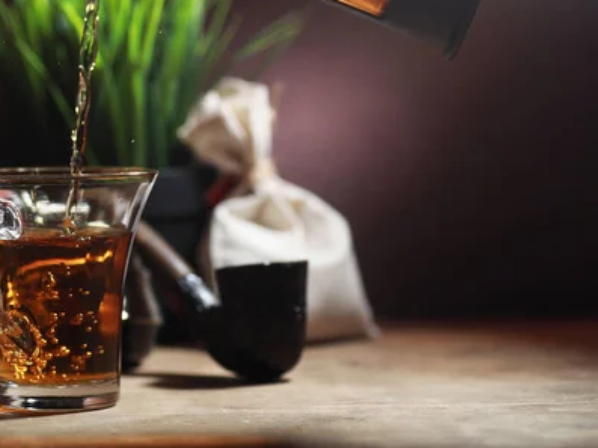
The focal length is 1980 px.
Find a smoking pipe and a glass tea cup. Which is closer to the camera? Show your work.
Smoking pipe: at (238, 309), depth: about 87.7 cm
Glass tea cup: at (48, 276), depth: about 79.7 cm
Comparison: 79.7 < 87.7
Closer: glass tea cup
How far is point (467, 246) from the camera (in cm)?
112.4
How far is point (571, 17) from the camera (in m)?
1.105
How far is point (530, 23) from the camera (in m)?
1.110
